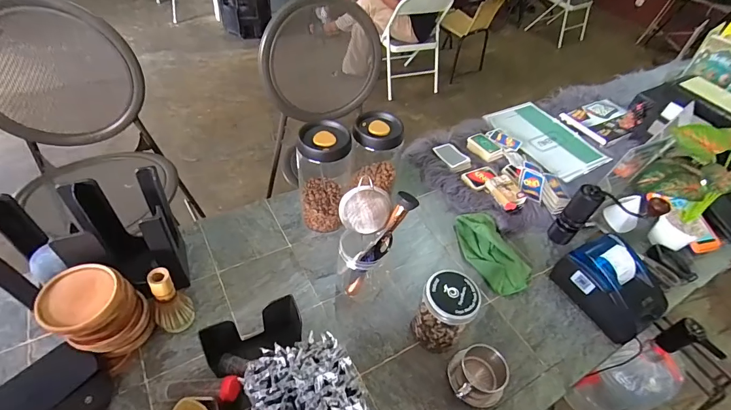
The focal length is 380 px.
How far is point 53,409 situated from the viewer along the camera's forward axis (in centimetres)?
51.7

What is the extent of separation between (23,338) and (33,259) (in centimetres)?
14.2

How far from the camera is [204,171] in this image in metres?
2.336

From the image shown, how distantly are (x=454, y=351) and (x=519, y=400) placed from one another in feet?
0.420

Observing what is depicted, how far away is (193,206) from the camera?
1753mm

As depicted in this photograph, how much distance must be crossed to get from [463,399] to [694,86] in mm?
1064

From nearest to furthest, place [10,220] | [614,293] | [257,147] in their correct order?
[10,220] → [614,293] → [257,147]

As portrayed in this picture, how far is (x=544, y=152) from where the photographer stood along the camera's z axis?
112.2cm

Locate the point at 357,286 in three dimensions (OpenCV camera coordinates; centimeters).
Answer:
(-1.4, 15.4, 70.5)

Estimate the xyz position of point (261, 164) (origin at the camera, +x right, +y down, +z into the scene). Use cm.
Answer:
(-67.7, -26.7, 245.2)

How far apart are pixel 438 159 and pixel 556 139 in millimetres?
448

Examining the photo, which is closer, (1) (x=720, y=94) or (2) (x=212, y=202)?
(1) (x=720, y=94)

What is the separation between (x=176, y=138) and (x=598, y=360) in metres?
2.656

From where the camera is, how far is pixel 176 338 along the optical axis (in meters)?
0.641

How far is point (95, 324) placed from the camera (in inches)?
20.03

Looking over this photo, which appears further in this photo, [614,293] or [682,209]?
[682,209]

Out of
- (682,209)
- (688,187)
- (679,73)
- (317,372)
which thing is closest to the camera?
(317,372)

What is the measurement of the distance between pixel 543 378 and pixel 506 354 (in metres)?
0.072

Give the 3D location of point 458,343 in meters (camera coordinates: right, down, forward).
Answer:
(0.168, 0.251, 0.678)

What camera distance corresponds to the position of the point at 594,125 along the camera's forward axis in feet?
3.937

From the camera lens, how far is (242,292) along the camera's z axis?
27.83 inches

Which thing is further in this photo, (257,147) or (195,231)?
(257,147)

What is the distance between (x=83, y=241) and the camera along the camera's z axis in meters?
0.554
